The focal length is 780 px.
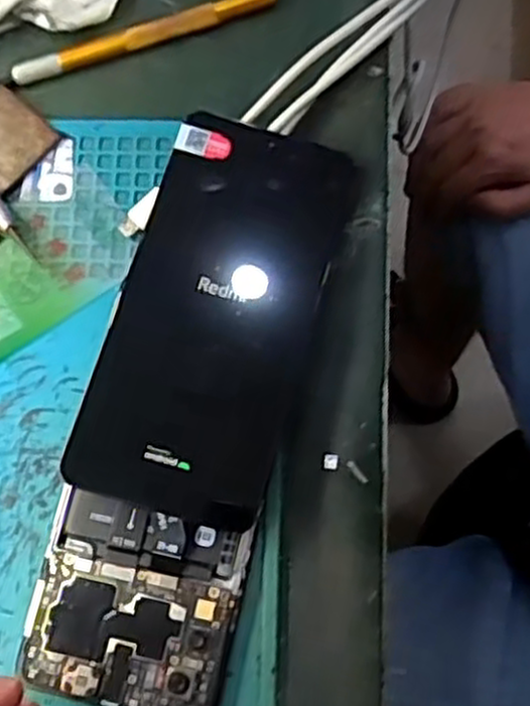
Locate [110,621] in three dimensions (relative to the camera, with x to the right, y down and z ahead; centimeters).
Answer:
(-5.5, 9.6, 27.4)

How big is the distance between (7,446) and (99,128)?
138 mm

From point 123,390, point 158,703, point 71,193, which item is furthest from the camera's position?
point 71,193

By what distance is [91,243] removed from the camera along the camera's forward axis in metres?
0.323

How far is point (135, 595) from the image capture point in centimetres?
27.6

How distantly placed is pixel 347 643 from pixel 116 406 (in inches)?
4.78

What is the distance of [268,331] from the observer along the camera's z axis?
0.311 m

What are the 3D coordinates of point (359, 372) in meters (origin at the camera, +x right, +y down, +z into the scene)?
(0.037, 0.008, 0.310)

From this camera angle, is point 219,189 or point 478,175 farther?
point 478,175

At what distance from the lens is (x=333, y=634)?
0.279 meters

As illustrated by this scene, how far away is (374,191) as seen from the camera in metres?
0.327

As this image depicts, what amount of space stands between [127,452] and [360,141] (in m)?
0.161

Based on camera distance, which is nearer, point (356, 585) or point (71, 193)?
point (356, 585)

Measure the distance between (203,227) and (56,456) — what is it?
0.106m

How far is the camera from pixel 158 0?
0.356 m

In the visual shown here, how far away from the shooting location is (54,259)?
321mm

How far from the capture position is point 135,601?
0.904 ft

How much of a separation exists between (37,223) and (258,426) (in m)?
0.125

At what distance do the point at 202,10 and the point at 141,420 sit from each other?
18.1cm

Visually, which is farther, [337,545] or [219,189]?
[219,189]

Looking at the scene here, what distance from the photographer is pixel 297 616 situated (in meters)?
0.280

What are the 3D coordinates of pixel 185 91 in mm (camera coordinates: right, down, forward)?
(-34, -111, 344)

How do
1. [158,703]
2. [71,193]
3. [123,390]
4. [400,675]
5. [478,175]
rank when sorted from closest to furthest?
[158,703]
[123,390]
[71,193]
[400,675]
[478,175]
